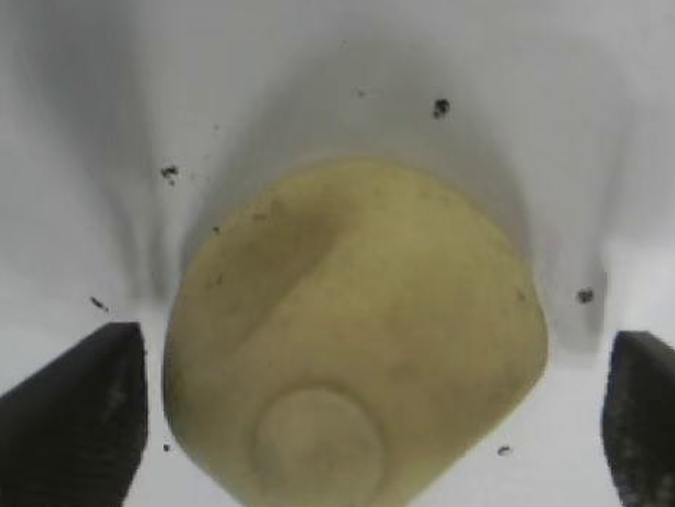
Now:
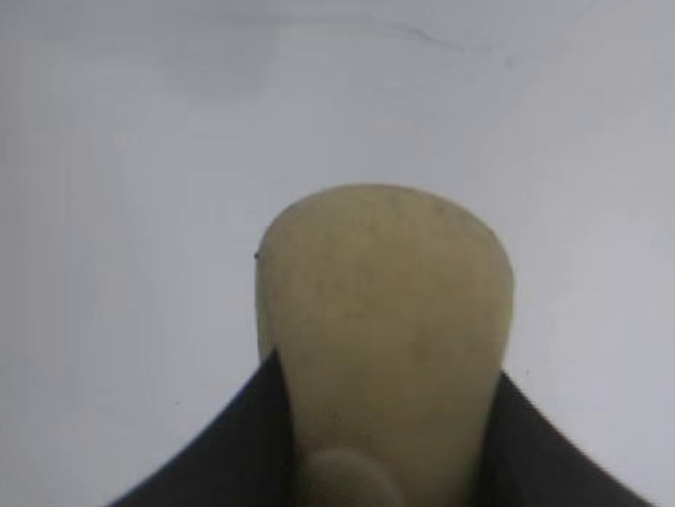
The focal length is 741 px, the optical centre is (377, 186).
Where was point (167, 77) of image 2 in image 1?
out of view
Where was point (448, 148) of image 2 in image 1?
out of view
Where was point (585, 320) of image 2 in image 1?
out of view
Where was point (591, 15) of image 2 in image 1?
out of view
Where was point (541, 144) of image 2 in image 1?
out of view
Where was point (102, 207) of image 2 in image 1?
out of view
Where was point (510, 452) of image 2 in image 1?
on the gripper
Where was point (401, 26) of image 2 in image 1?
out of view
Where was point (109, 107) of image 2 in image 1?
out of view
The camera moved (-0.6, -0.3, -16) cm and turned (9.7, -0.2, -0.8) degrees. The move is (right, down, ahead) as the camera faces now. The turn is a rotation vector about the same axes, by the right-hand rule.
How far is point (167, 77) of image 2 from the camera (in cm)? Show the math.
In image 1: out of view, so can't triangulate
Depth by eye ≈ 28.2 cm
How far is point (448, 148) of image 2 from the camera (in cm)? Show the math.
In image 1: out of view, so can't triangulate
Depth by eye ≈ 28.6 cm
